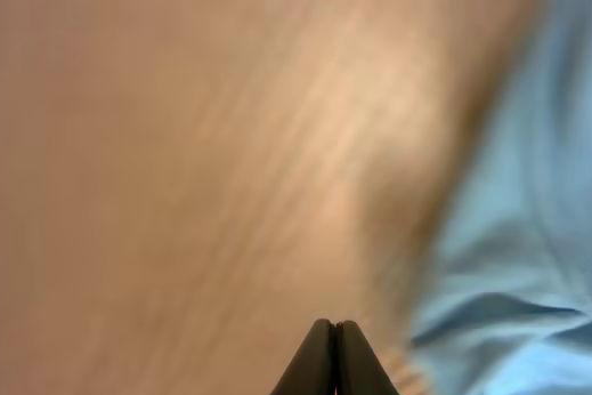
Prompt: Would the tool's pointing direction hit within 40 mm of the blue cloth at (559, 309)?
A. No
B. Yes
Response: A

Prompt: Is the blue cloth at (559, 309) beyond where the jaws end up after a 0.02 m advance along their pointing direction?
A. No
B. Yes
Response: B

